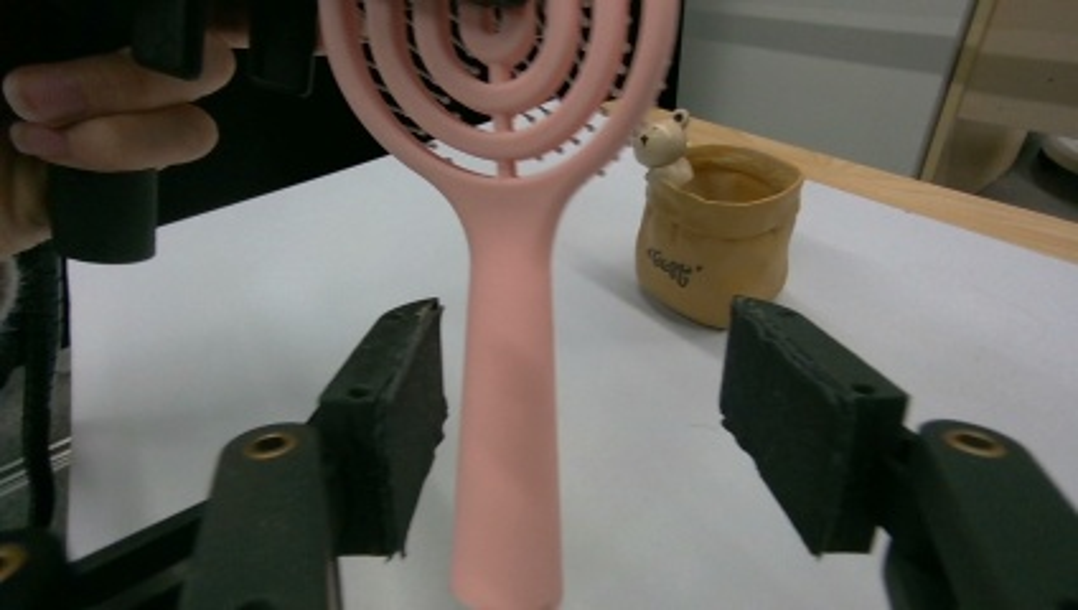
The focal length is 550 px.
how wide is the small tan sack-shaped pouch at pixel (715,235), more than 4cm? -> yep
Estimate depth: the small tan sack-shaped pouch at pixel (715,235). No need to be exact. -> about 27cm
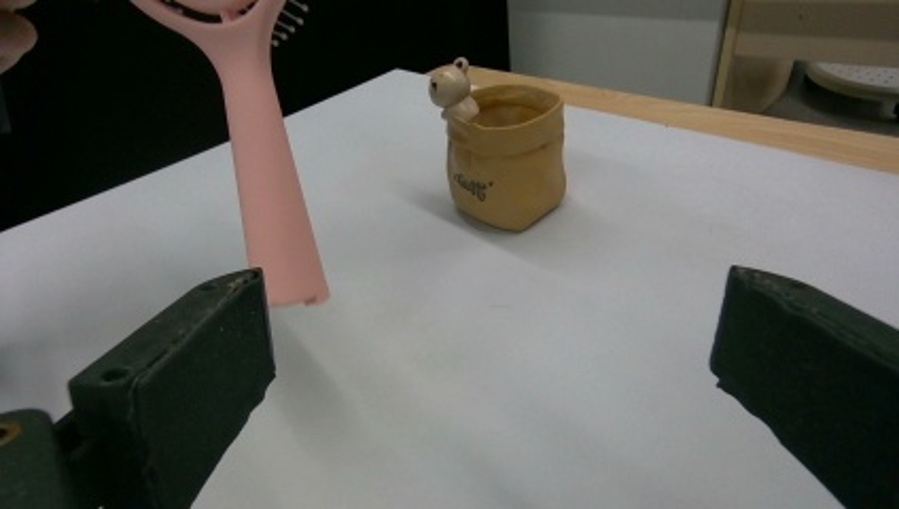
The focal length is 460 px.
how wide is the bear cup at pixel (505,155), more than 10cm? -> nope
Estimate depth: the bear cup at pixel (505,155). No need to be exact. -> about 28cm
